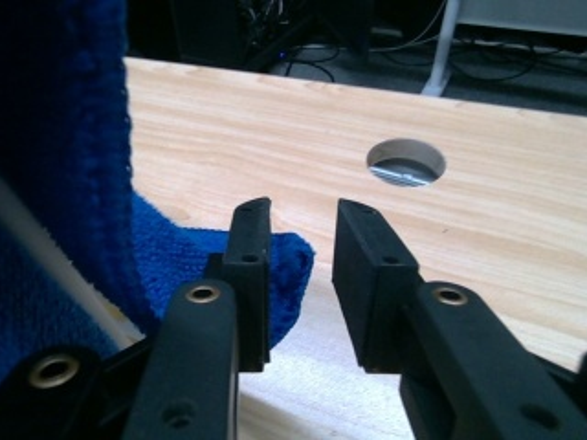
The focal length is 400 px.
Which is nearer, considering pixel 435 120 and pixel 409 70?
pixel 435 120

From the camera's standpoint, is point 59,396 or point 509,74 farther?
point 509,74

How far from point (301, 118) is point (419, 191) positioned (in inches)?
4.40

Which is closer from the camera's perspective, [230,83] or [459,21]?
[230,83]

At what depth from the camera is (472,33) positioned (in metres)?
1.659

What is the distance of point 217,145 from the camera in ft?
0.953

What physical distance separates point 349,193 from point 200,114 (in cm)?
15.1

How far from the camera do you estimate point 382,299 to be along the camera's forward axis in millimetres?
79

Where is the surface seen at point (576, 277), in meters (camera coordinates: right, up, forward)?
(0.136, -0.028, 0.199)

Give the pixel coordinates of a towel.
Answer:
(175, 257)

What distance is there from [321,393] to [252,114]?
0.728 feet

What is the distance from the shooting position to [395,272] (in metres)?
0.077

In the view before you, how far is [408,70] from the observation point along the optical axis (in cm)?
161.6

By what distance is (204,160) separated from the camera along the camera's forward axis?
11.03 inches

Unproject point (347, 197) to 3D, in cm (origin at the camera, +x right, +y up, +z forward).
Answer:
(3.3, 1.4, 24.5)

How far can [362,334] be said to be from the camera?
0.275 feet

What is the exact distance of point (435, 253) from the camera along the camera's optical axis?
0.212m

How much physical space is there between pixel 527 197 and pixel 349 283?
190mm
